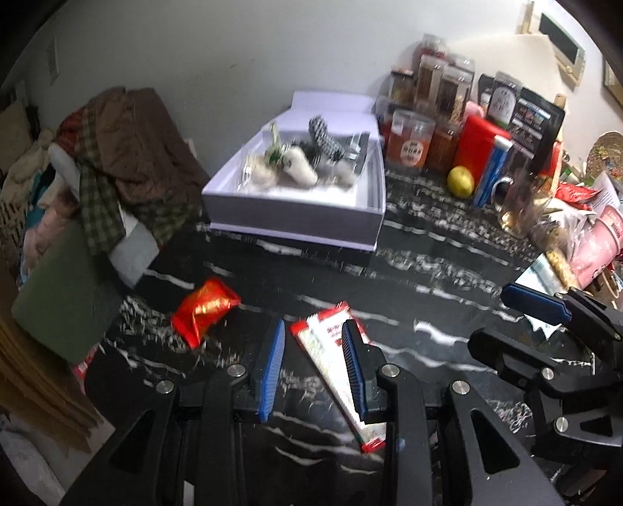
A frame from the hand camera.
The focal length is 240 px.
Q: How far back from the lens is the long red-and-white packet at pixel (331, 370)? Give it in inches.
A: Approximately 7.5 in.
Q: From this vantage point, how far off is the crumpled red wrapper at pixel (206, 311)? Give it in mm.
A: Approximately 201 mm.
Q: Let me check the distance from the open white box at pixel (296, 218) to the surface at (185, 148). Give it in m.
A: Approximately 0.757 m.
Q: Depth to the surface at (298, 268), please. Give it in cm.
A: Approximately 27.0 cm.
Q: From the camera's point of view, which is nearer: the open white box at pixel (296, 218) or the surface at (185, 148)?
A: The open white box at pixel (296, 218).
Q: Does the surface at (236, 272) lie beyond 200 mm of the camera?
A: Yes.
